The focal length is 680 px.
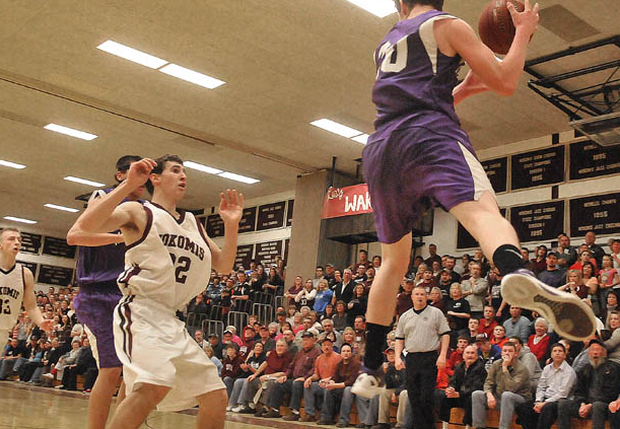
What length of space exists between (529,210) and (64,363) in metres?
11.2

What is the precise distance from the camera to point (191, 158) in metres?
16.5

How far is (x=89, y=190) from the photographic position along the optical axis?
20.2 meters

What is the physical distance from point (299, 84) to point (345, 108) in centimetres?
123

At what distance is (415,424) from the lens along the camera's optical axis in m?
6.69

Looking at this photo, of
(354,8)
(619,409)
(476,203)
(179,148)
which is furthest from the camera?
(179,148)

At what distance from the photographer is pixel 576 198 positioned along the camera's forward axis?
12656 mm

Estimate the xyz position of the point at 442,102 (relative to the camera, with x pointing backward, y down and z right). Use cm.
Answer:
(-270, -45, 53)

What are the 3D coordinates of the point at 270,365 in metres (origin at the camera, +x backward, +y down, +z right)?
(-11.22, 2.51, -0.66)

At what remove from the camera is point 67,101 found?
1352 centimetres

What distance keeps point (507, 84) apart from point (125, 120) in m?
12.6

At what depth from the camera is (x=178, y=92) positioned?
1265 cm

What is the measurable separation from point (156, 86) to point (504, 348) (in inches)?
310

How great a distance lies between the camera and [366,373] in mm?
3247

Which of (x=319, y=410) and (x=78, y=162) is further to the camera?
(x=78, y=162)

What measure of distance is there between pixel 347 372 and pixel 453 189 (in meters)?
7.78

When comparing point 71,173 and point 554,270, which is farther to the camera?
point 71,173

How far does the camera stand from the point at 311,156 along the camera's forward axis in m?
15.6

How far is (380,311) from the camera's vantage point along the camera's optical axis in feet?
9.83

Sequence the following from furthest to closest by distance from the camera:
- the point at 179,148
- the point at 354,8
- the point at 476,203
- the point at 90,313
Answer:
the point at 179,148 → the point at 354,8 → the point at 90,313 → the point at 476,203

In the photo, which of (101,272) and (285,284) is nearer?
(101,272)

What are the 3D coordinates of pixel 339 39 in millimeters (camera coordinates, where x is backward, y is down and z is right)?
(-10059, -2588, 437)

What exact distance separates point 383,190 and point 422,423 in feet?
14.8
